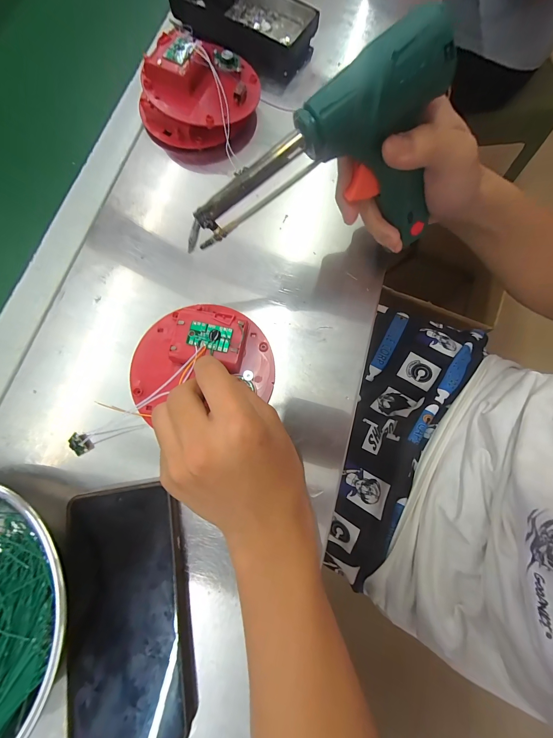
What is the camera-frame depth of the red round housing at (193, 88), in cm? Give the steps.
Opposite edges: (178, 28), (178, 150)
True span across the line of sight ≈ 13.1 cm
Span in pixels = 150 - 28 = 122 px
Focal length ≈ 280 px
Depth = focal length * true span / span in pixels = 280 * 13.1 / 122 = 30.1 cm
